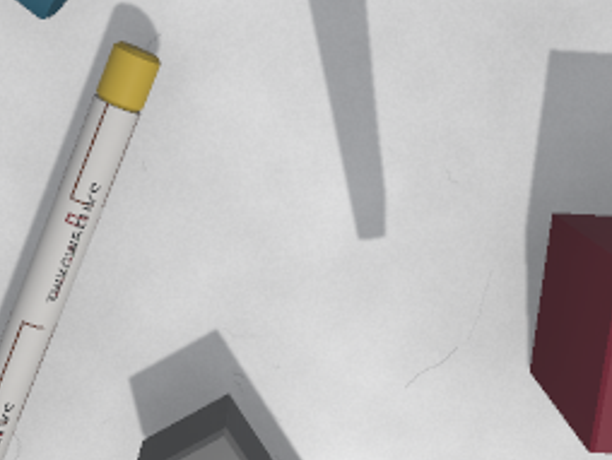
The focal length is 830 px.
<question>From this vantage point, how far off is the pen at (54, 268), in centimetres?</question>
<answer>Roughly 17.0 centimetres.</answer>
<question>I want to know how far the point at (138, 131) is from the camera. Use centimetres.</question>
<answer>Roughly 17.4 centimetres.</answer>
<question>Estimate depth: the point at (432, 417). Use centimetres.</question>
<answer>Roughly 19.5 centimetres.</answer>
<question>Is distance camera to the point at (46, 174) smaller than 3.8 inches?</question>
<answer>No.</answer>
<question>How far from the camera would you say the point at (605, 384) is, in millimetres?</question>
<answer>Roughly 153 millimetres.</answer>
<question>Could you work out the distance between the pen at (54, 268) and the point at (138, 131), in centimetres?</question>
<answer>Roughly 3.3 centimetres.</answer>
